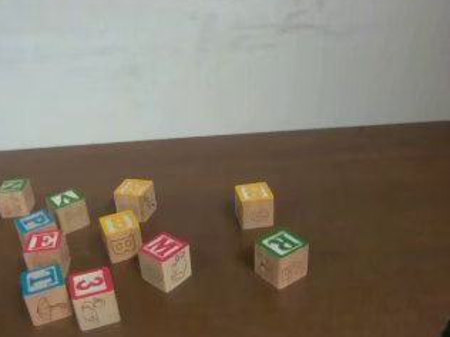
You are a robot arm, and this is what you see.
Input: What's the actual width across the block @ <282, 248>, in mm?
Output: 38
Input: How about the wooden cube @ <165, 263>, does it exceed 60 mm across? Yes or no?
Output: no
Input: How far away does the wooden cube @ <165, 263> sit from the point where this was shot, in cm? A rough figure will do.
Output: 35
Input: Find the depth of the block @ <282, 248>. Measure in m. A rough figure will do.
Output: 0.35
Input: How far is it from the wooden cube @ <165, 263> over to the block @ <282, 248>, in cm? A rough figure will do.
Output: 9
